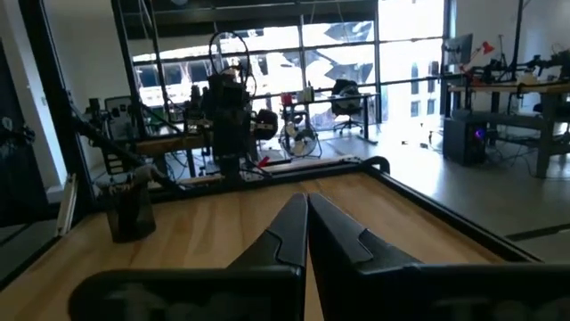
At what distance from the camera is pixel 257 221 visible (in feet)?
1.92

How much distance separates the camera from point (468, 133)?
10.453 ft

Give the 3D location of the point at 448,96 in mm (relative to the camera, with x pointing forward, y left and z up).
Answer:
(4057, -2332, 857)

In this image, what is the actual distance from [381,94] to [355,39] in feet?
3.45

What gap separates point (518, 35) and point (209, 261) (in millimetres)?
4629

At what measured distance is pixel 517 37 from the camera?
3.53 metres

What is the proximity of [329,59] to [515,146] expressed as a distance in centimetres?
296.4

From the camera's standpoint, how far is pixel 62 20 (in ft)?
11.99

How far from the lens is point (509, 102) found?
335.3 centimetres

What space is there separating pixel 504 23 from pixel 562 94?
1.57 meters

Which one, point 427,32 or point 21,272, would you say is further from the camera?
point 427,32

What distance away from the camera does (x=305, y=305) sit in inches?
13.88

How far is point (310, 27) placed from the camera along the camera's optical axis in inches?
191.96

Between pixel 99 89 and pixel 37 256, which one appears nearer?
pixel 37 256

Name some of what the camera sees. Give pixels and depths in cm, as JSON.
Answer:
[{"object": "cup", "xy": [131, 211], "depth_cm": 54.6}, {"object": "makeup brushes", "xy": [134, 178], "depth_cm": 53.0}]

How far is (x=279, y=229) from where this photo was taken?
0.245ft

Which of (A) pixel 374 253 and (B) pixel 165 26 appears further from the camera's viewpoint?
(B) pixel 165 26

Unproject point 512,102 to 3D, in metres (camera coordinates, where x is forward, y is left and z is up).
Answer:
(3.392, -2.718, 0.656)
